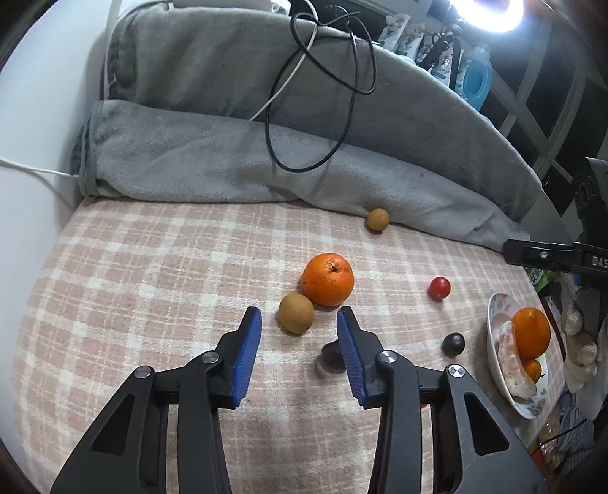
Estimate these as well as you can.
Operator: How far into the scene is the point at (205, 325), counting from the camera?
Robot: 143 millimetres
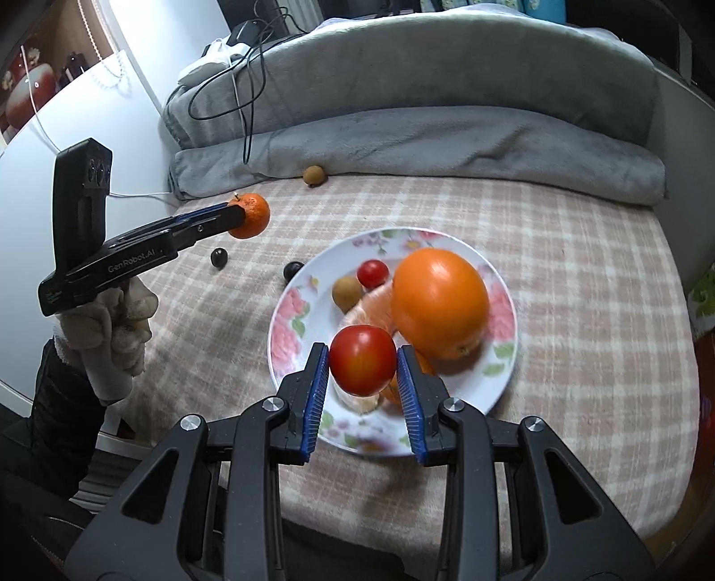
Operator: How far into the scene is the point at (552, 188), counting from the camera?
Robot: 252 millimetres
